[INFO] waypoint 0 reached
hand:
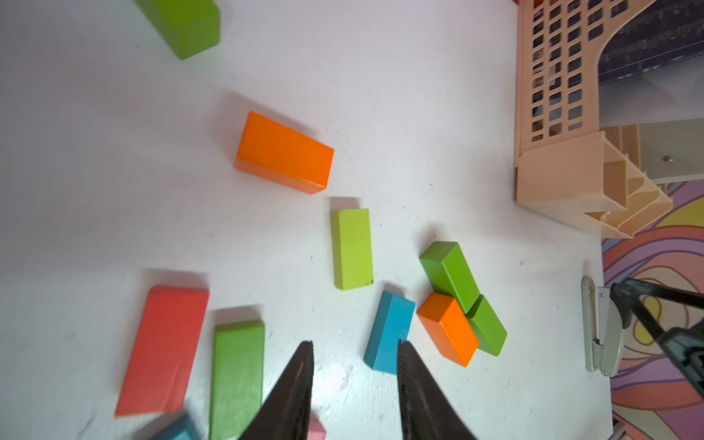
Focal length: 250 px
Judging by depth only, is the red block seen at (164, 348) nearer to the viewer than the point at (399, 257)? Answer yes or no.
yes
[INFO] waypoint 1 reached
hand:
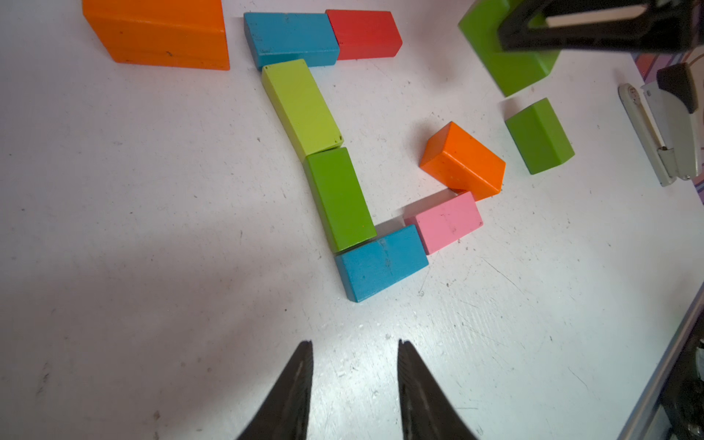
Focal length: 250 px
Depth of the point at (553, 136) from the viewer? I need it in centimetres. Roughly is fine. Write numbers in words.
twenty-three centimetres
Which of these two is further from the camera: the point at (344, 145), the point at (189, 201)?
the point at (344, 145)
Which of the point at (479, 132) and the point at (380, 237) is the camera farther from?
the point at (479, 132)
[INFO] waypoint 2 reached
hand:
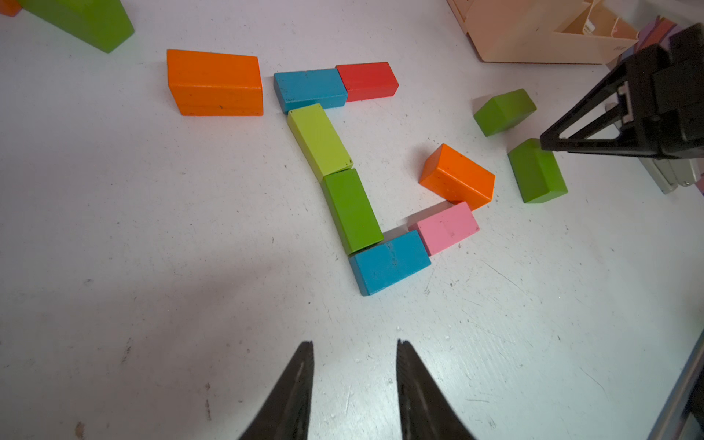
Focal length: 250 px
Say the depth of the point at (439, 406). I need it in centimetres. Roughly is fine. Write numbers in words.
six centimetres
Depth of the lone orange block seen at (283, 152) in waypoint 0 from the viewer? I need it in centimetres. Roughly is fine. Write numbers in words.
sixteen centimetres
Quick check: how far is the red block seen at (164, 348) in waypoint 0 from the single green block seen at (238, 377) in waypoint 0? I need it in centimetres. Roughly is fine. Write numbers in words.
five centimetres
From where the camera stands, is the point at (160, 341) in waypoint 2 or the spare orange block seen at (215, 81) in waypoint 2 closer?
the point at (160, 341) in waypoint 2
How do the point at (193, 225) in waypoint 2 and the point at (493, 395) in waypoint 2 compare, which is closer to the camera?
the point at (193, 225) in waypoint 2
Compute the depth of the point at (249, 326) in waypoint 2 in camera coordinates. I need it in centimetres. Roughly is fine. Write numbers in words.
sixteen centimetres
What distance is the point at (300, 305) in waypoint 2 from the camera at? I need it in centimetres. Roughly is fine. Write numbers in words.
seventeen centimetres
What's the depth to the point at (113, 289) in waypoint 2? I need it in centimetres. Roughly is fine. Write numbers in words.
fourteen centimetres
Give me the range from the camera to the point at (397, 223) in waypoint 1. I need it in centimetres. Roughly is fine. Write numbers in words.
nineteen centimetres
